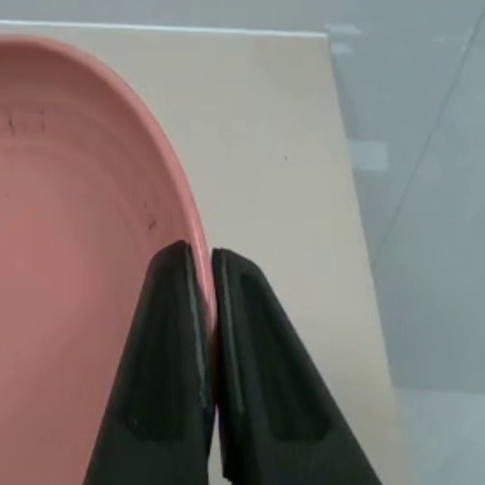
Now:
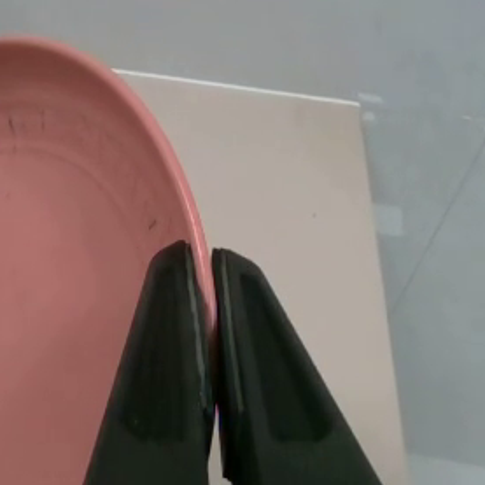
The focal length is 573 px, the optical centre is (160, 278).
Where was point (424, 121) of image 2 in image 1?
[397, 47]
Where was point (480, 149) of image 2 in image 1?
[458, 72]
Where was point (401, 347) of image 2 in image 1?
[392, 284]
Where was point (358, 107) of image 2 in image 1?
[326, 38]
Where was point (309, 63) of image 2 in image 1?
out of view
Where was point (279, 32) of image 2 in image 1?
out of view
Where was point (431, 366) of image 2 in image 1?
[423, 301]
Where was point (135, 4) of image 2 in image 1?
out of view
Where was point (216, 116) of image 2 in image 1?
[179, 62]
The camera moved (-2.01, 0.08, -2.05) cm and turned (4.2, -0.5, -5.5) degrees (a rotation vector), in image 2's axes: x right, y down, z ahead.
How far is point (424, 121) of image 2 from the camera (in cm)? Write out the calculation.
Match in image 1: (397, 47)
Lens distortion: small
Corrected for the turn = (397, 47) rotated by (-4.2, 0.5, 5.5) degrees = (416, 117)
Shift in x = 416 - 424 = -8 px, too small to triangulate
Depth by eye: about 71.4 cm
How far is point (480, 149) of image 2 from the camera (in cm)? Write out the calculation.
Match in image 1: (458, 72)
Lens distortion: small
Corrected for the turn = (458, 72) rotated by (-4.2, 0.5, 5.5) degrees = (474, 146)
Shift in x = 474 - 480 = -6 px, too small to triangulate
Depth by eye: about 72.7 cm
